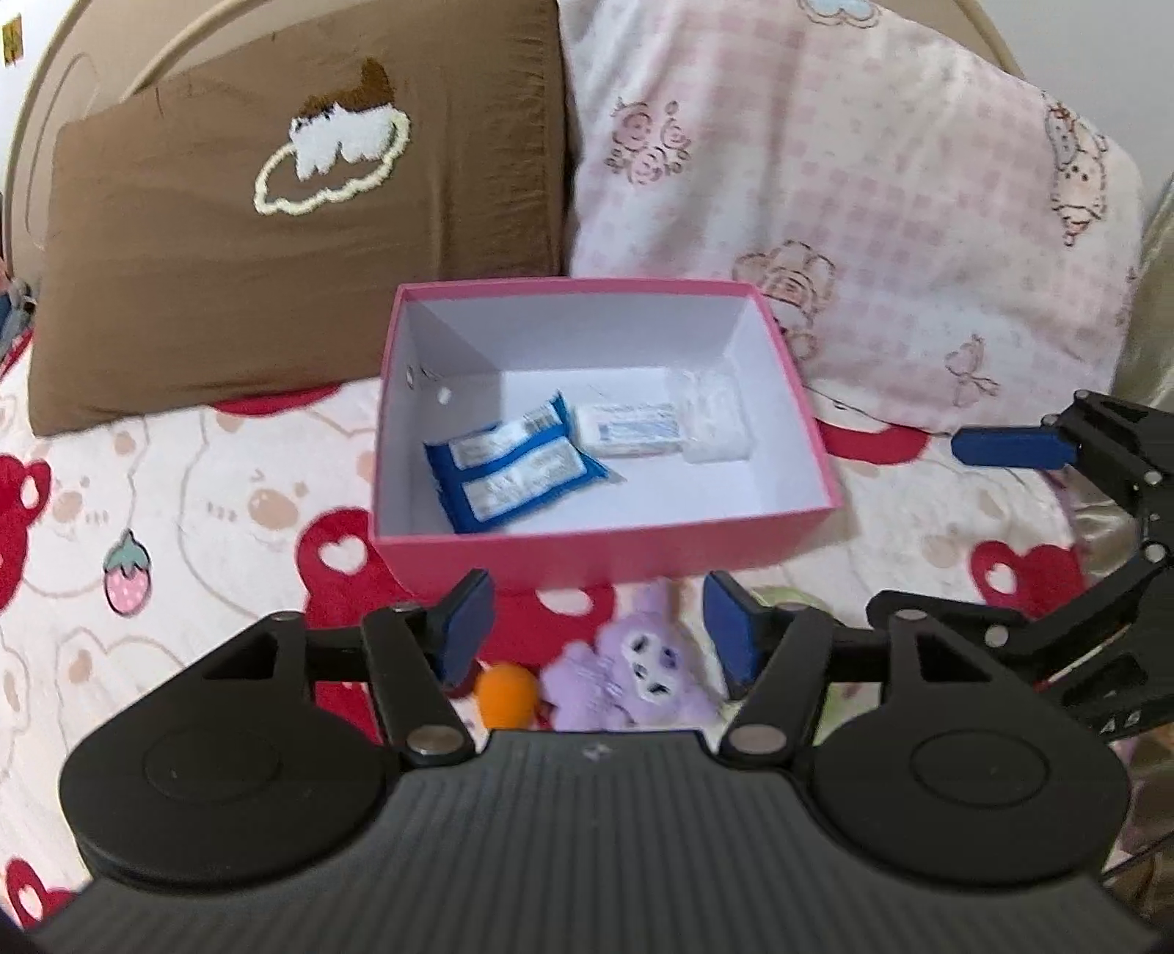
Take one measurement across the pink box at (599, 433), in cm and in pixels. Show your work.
Physical size ~ 22.2 cm
Endpoints: (588, 279), (610, 581)
Size in the image = sqrt((610 - 588)**2 + (581 - 279)**2) = 303 px
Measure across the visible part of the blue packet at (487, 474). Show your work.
Physical size ~ 10.7 cm
Endpoints: (439, 493), (573, 443)
Size in the image = sqrt((573 - 439)**2 + (493 - 443)**2) = 143 px
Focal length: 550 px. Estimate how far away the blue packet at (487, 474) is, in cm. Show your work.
Distance = focal length * physical size / size in the image = 550 * 10.7 / 143 = 41.2 cm
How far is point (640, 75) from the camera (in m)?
0.340
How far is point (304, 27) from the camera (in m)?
0.329
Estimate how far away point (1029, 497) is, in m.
0.452
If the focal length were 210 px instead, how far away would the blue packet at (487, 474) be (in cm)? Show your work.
Distance = focal length * physical size / size in the image = 210 * 10.7 / 143 = 15.7 cm
